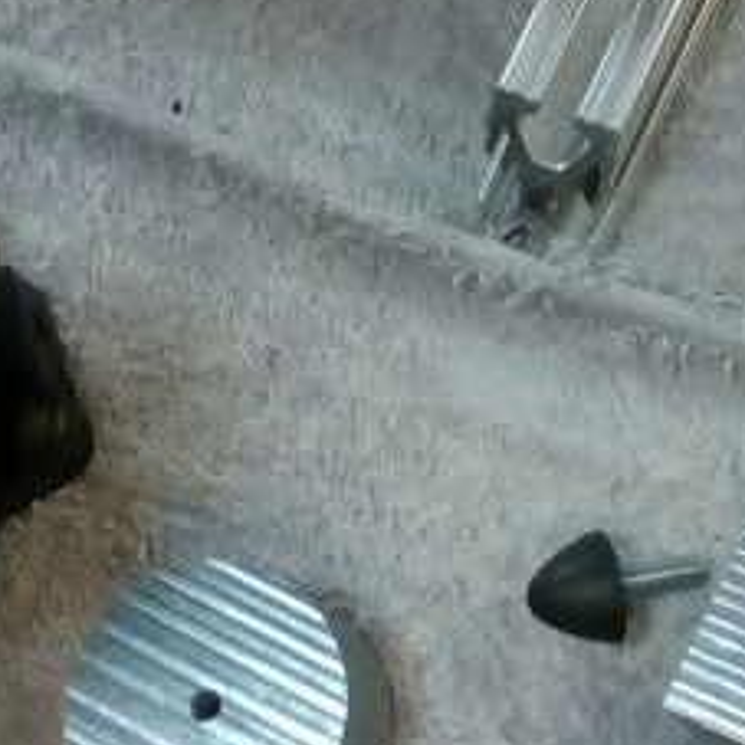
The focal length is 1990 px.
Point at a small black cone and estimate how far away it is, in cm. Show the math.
Pixel: (582, 598)
Opposite edges: (579, 539), (579, 638)
Size in the image = 638 - 539 = 99 px
Real size ~ 1.7 cm
Distance = focal length * real size / size in the image = 1990 * 1.7 / 99 = 34.2 cm
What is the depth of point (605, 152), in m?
0.35
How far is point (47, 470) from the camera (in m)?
0.36
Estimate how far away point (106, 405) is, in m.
0.37
